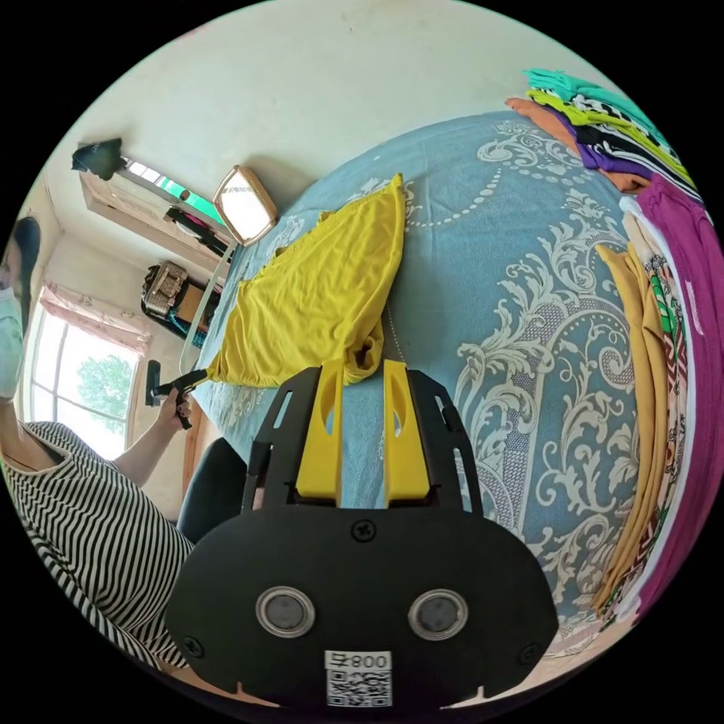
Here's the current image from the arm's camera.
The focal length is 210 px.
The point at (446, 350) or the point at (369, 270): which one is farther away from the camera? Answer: I think the point at (369, 270).
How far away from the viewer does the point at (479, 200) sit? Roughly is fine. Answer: Somewhere near 249 mm.
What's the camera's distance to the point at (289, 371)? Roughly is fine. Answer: Somewhere near 385 mm.
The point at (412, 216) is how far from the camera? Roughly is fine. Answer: Roughly 328 mm.
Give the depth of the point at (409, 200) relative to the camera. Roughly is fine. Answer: Roughly 349 mm from the viewpoint.
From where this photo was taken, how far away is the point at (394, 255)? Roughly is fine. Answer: About 306 mm from the camera.
